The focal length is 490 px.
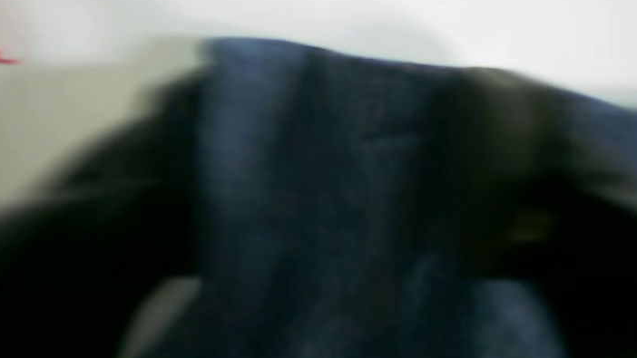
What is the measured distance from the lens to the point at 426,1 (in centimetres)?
11.5

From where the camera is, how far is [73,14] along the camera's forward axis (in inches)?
4.90

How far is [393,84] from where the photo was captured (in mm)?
104

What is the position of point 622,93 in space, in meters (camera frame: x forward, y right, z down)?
(0.109, 0.071, -0.020)

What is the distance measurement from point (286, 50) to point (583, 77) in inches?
2.78

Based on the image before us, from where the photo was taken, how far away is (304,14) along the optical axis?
0.12 meters

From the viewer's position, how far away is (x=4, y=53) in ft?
0.41

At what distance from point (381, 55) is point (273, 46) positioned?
2.6 cm

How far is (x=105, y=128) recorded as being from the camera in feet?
0.40

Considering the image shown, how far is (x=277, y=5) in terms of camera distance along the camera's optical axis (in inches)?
4.69

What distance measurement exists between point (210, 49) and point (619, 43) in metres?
0.10

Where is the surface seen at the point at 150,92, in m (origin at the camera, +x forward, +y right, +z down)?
(0.122, -0.041, -0.021)

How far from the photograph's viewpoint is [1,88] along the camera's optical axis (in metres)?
0.13

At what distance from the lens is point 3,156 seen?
4.96 inches

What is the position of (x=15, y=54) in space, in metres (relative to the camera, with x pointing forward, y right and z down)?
(0.126, -0.075, -0.031)

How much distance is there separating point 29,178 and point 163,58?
4.3 cm
